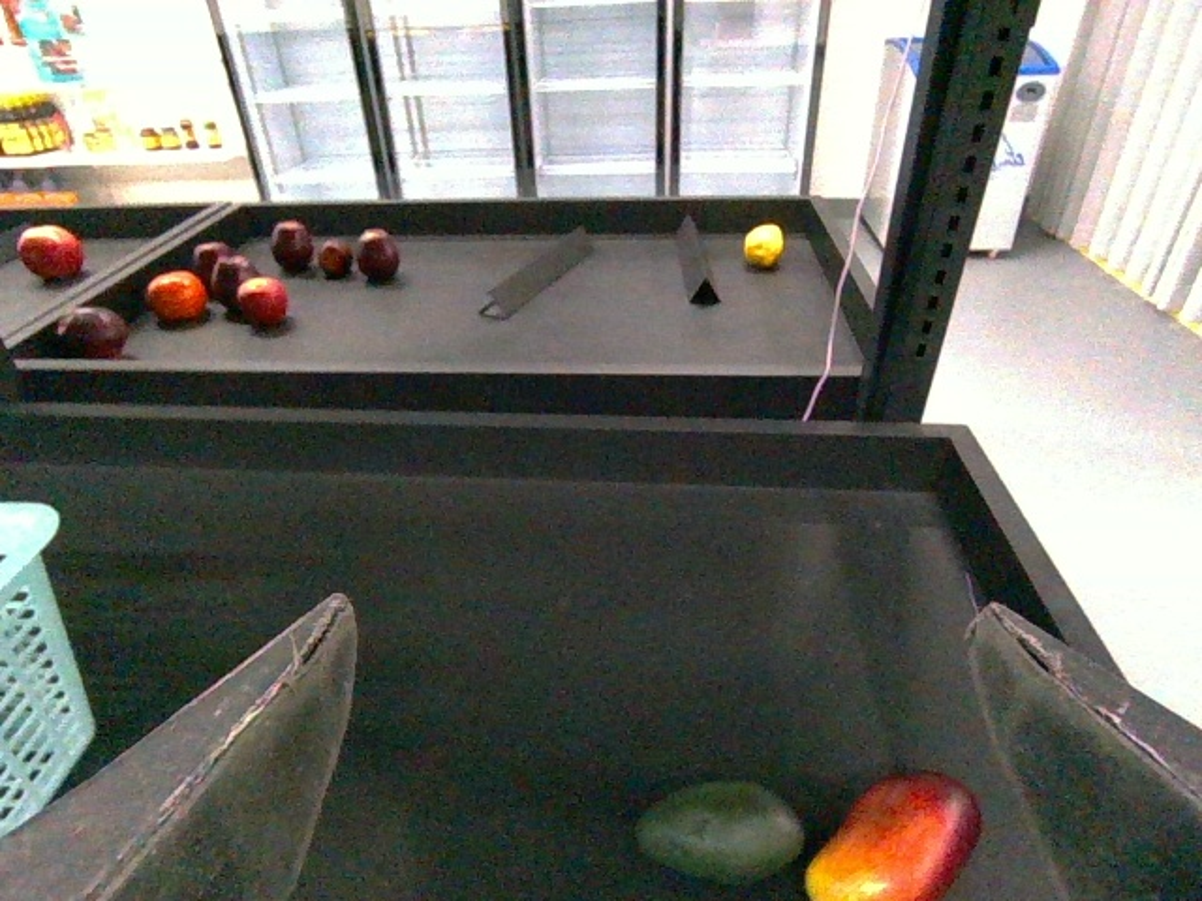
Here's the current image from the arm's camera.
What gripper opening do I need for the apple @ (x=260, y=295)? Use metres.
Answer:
~0.078 metres
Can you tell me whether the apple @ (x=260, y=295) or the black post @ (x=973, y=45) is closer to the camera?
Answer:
The black post
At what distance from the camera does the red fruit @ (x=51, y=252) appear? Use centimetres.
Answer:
~141.6 centimetres
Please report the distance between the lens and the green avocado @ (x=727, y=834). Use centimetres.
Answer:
~44.3 centimetres
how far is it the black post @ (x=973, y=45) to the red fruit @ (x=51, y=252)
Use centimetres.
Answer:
~158.3 centimetres
